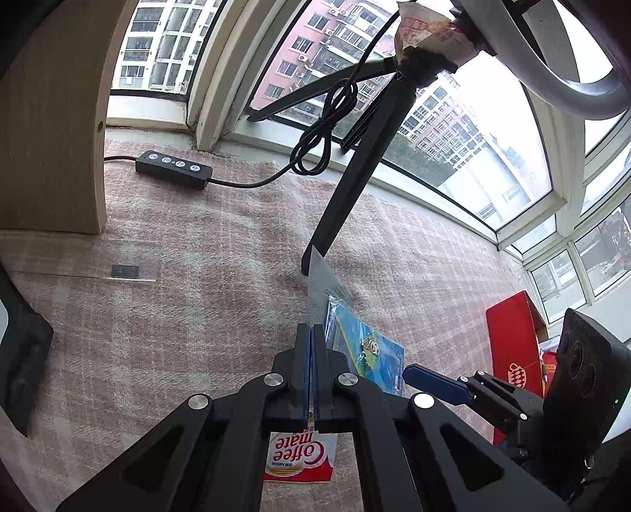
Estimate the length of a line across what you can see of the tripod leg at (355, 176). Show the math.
Actual span: about 1.7 cm
Edge pixels: (344, 171), (367, 182)
Apparent span = sqrt((367 - 344)^2 + (182 - 171)^2) = 25 px
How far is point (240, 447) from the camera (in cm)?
4.7
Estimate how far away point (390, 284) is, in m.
0.24
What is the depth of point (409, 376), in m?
0.16
